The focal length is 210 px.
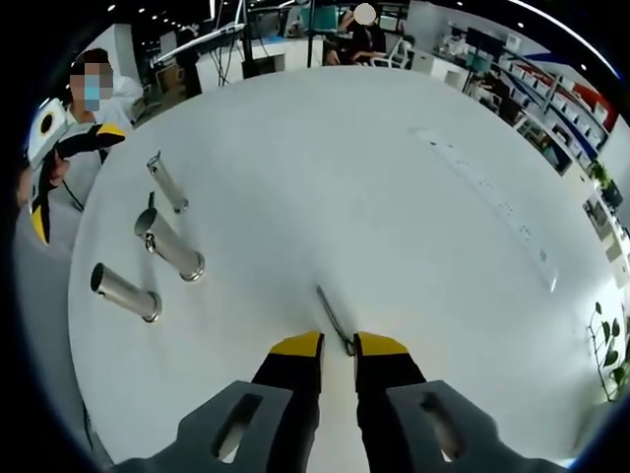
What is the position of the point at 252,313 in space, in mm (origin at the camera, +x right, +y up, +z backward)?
(-51, -49, -129)

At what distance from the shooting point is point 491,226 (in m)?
0.18

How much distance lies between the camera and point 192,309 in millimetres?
125

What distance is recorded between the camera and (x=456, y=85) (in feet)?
7.33

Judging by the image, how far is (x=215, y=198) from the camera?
18.0 centimetres

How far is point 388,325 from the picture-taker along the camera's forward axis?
129 mm

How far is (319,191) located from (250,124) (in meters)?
0.18

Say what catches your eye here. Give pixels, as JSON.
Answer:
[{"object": "thin grey wire cotter pin", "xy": [332, 316]}]

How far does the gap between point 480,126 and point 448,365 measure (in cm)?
52.2

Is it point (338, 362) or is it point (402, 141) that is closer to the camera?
point (338, 362)

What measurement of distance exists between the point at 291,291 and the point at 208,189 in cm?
14.0

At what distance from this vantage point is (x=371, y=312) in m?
0.13

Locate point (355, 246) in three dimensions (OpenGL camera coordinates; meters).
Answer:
(0.022, -0.005, -0.160)

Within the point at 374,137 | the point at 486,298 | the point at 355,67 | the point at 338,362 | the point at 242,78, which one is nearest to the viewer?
the point at 338,362

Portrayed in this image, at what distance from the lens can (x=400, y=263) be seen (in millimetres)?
154

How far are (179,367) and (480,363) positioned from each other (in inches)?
8.98

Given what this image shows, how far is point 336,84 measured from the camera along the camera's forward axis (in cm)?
37.2

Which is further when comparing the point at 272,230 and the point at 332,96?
the point at 332,96
